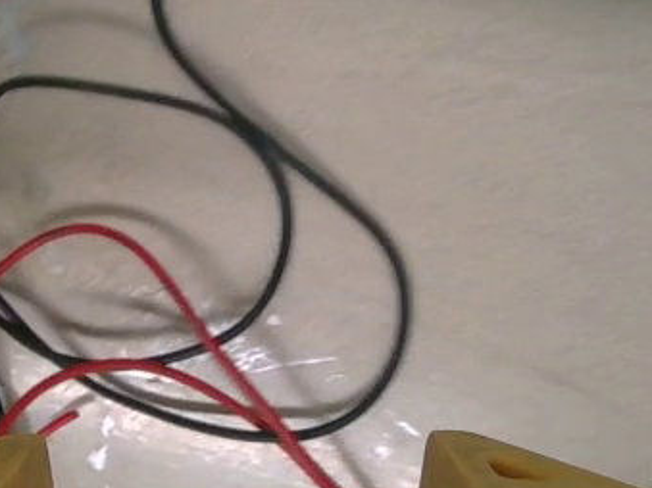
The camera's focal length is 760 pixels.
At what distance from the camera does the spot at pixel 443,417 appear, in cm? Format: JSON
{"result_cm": 22}
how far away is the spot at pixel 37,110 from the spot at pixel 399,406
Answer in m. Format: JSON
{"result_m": 0.14}
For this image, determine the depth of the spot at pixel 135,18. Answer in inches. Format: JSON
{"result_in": 8}
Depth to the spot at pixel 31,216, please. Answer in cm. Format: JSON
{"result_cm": 22}
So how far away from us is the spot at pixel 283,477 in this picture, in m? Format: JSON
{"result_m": 0.23}
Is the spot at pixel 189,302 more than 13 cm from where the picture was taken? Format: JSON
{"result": true}
